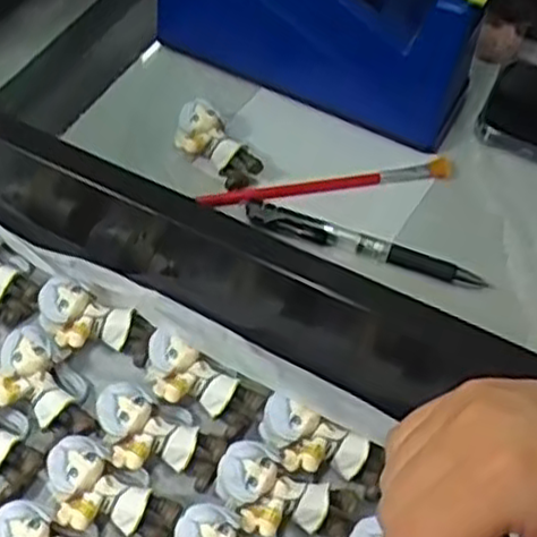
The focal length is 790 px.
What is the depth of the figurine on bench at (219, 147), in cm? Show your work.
Edge pixels: (180, 111), (253, 183)
Physical span across the view ≈ 6.3 cm
Apparent span = √((253 - 180)² + (183 - 111)²) = 103 px
Distance from the camera = focal length × physical span / apparent span = 790 × 6.3 / 103 = 48.3 cm
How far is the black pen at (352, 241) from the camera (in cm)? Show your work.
Edge pixels: (245, 210), (489, 284)
Physical span across the view ≈ 14.5 cm
Apparent span = √((489 - 245)² + (284 - 210)²) = 255 px
Distance from the camera = focal length × physical span / apparent span = 790 × 14.5 / 255 = 44.9 cm
